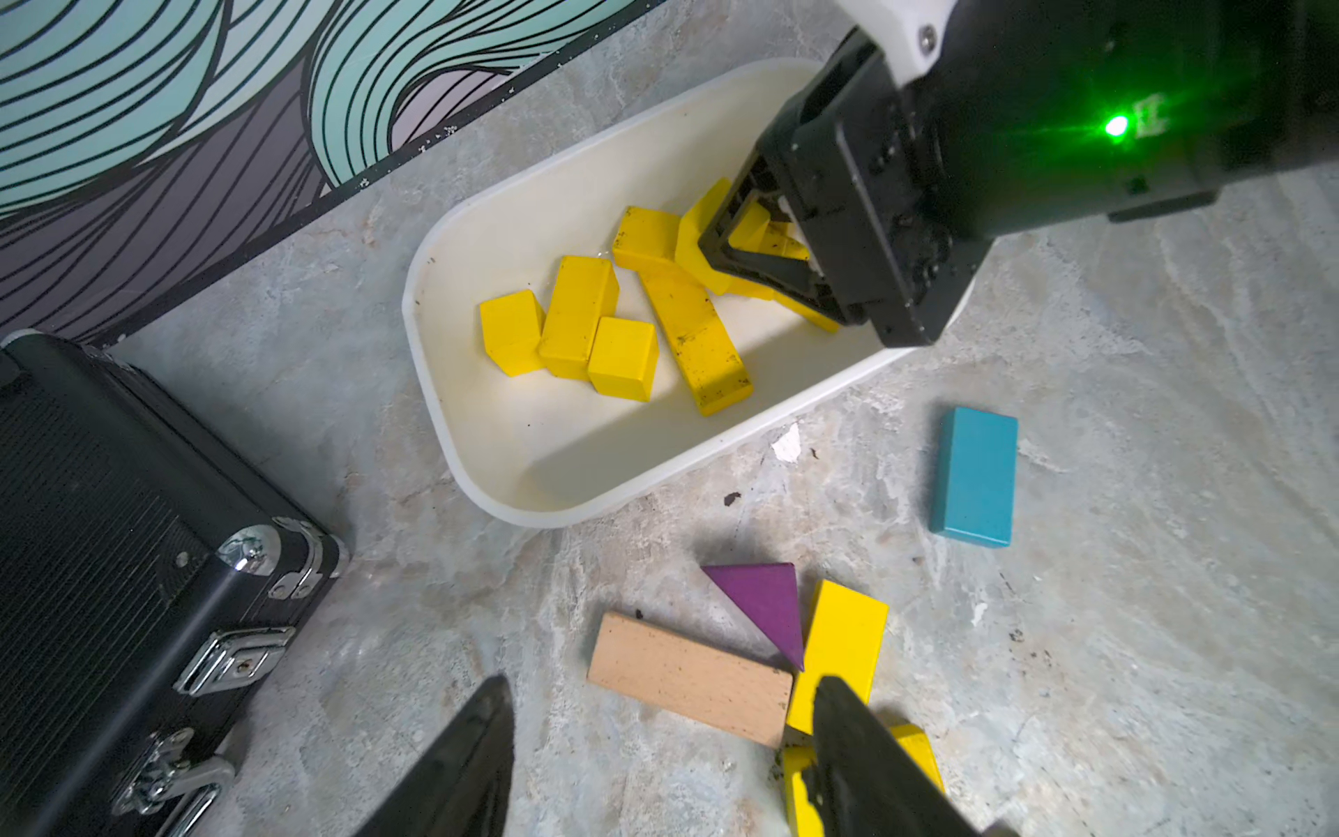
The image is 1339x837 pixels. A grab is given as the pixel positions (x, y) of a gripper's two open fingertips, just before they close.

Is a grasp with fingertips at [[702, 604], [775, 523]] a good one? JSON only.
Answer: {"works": false, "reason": "slips"}

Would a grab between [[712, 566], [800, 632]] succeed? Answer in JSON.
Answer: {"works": false, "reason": "finger_hits_object"}

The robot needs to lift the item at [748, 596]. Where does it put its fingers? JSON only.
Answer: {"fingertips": [[732, 635], [802, 549]]}

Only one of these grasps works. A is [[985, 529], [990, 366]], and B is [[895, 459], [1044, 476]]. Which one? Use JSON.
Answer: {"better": "B", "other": "finger_hits_object"}

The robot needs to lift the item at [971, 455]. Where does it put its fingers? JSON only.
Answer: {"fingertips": [[911, 465], [1025, 492]]}

